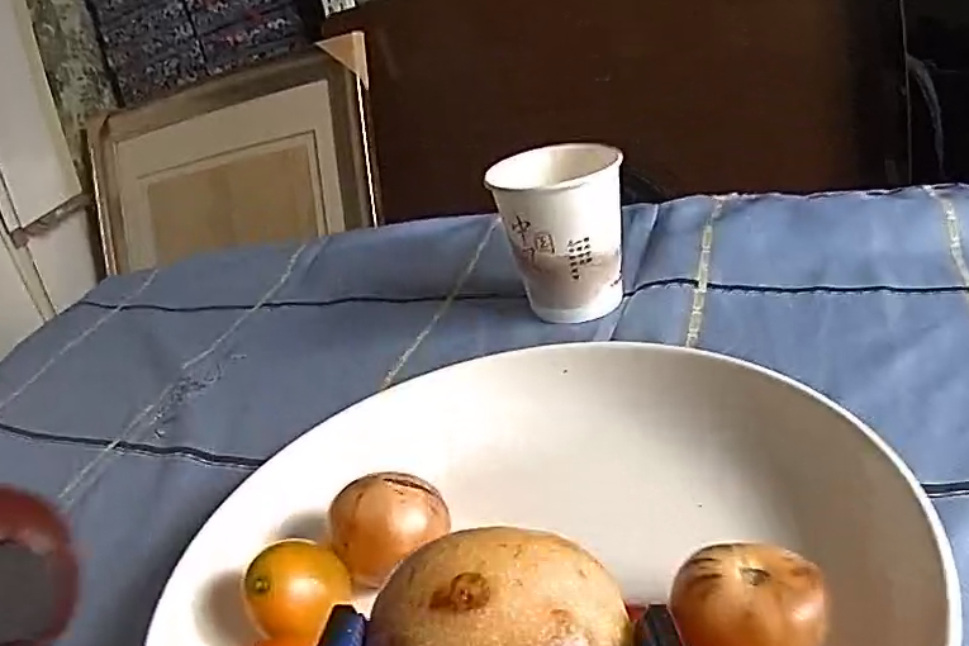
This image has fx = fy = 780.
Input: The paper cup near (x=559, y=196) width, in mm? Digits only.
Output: 59
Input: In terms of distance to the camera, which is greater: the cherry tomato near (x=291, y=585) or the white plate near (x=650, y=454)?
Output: white plate
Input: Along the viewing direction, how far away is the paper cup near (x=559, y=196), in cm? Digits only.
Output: 37.3
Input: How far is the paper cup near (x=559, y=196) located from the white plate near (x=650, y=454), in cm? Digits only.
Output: 14.5
